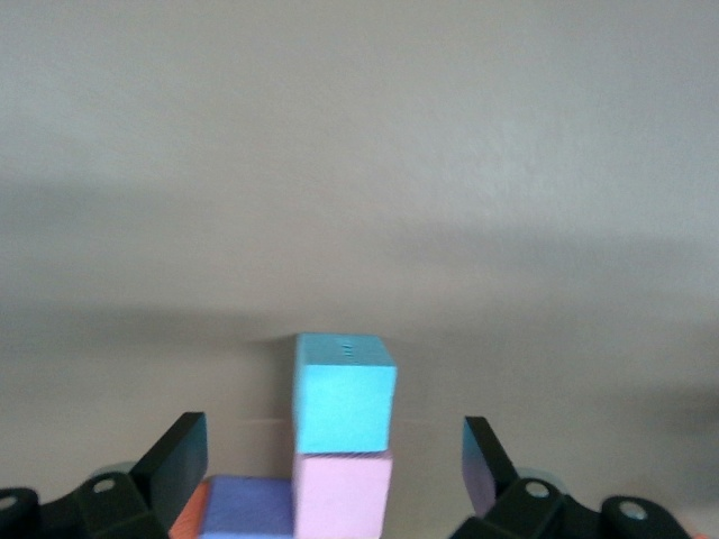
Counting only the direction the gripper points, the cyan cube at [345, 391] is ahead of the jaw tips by 3.8 in.
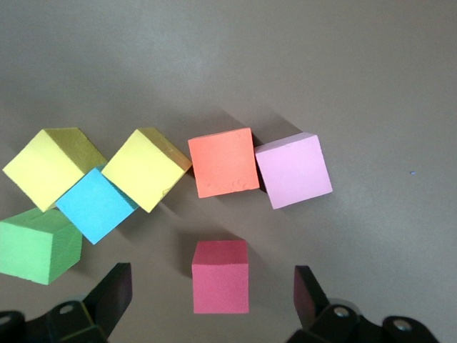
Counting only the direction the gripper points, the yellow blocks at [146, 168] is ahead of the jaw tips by 4.6 in.
